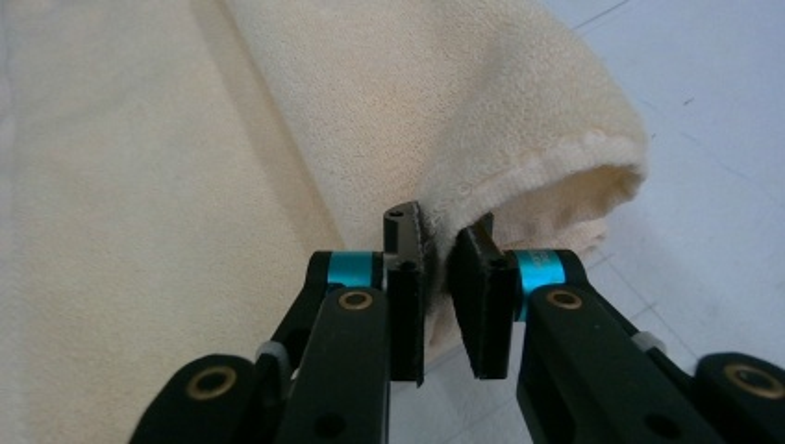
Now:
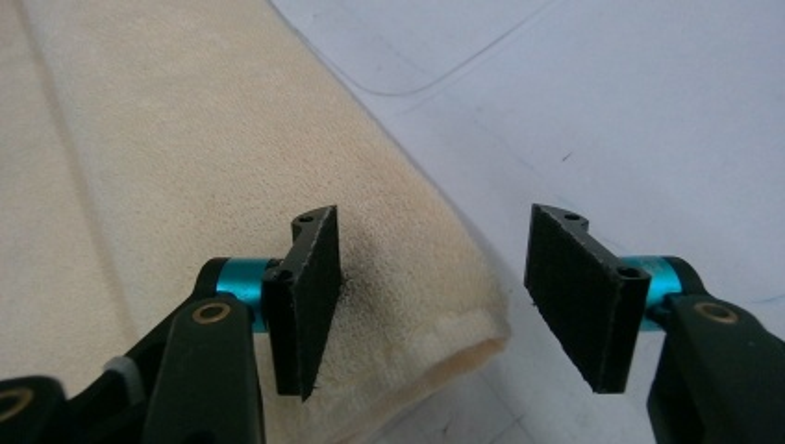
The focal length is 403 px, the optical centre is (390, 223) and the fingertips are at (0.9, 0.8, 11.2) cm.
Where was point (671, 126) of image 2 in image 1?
out of view
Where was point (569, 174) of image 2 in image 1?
[691, 116]
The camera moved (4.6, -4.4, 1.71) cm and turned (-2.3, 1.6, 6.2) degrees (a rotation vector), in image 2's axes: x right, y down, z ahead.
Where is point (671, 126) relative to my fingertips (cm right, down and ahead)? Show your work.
Match in image 1: out of view, so can't triangulate
Depth ≈ 14.3 cm
Right of the camera = (x − centre x) × depth ÷ focal length = (671 − 390) × 14.3 ÷ 403 = 10.0 cm
Down from the camera = (y − centre y) × depth ÷ focal length = (126 − 223) × 14.3 ÷ 403 = -3.4 cm
From the fingertips = (right, down, depth) − fingertips = (10.0, -3.4, 14.3) − (0.9, 0.8, 11.2) = (9.1, -4.2, 3.1) cm
Between the fingers? no
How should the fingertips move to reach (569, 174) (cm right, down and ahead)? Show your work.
Match in image 1: (691, 116)
Lens distortion: small
With the camera's turn undone = (691, 116) rotated by (2.3, -1.6, -6.2) degrees = (664, 70)
Shift in y = 70 − 174 = -104 px
Pixels from centre = 70 − 223 = -153 px
Depth = (focal length × move down − pixels from centre × move ahead) ÷ shift = (403 × (-4.4) − (-153) × 1.71) ÷ (-104) = (-1773.2 − (-261.63)) ÷ (-104) = -1511.57 ÷ (-104) = 14.5 cm
Right of the camera = (x − centre x) × depth ÷ focal length = (569 − 390) × 14.5 ÷ 403 = 6.4 cm
Down from the camera = (y − centre y) × depth ÷ focal length = (174 − 223) × 14.5 ÷ 403 = -1.8 cm
From the fingertips = (right, down, depth) − fingertips = (6.4, -1.8, 14.5) − (0.9, 0.8, 11.2) = (5.5, -2.6, 3.3) cm
Between the fingers? no
